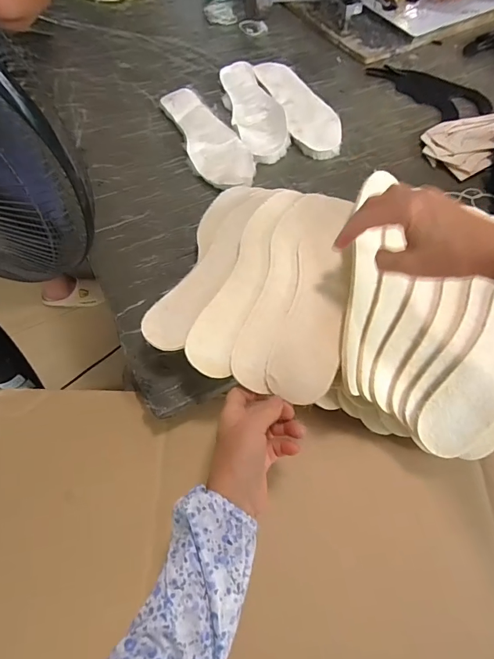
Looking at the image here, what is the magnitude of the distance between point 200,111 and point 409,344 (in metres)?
0.556

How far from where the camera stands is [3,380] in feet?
1.944

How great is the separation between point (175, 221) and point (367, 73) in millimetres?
538

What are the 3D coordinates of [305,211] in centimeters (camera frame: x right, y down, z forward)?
(7.3, -14.7, 50.5)

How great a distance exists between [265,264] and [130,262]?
0.197 meters

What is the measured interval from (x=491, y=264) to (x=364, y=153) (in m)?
0.454

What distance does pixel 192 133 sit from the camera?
2.213 ft

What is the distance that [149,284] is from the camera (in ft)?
1.736

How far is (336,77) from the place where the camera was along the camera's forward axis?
81.0 centimetres

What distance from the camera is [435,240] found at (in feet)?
1.029

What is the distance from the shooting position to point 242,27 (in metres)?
0.895

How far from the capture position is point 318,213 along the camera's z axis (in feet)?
1.654

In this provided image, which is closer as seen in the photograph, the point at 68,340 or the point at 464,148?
the point at 464,148

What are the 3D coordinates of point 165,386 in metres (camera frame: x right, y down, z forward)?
(-0.091, 0.063, 0.452)

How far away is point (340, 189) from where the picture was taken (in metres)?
0.634

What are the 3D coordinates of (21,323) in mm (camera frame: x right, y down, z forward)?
(-717, -19, 1292)

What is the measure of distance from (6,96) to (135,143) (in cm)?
42.9

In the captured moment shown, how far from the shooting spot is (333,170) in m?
0.660

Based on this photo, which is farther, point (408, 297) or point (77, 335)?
point (77, 335)

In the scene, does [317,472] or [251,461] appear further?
[317,472]

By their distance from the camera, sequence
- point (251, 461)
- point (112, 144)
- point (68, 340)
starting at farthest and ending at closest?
point (68, 340) → point (112, 144) → point (251, 461)

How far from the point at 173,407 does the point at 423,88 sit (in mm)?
757

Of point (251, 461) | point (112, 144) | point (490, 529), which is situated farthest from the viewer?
point (112, 144)
